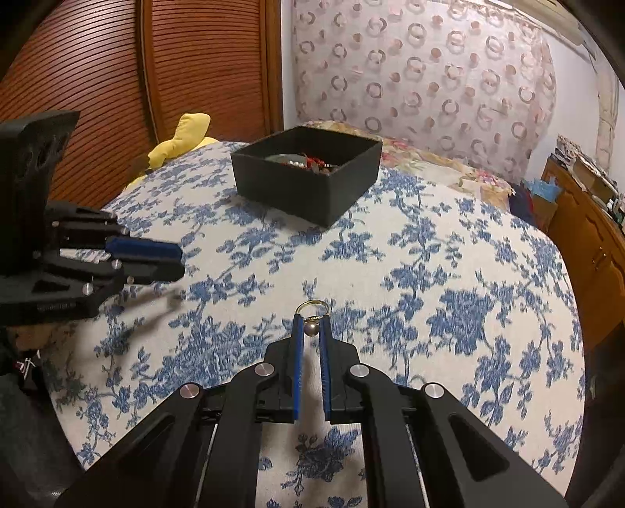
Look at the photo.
camera range gap the yellow cloth near [184, 137] over the small bead near [311, 331] = 461 millimeters
depth of the black open box near [309, 188] = 206 millimeters
the spot at pixel [446, 133] depth value = 1537 millimeters
far object the spot at pixel [264, 154] vs the spot at pixel [312, 188] = the spot at pixel [264, 154]
depth of the spot at pixel [459, 256] = 200 millimeters
sensor-to-spot at pixel [224, 302] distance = 172 millimeters
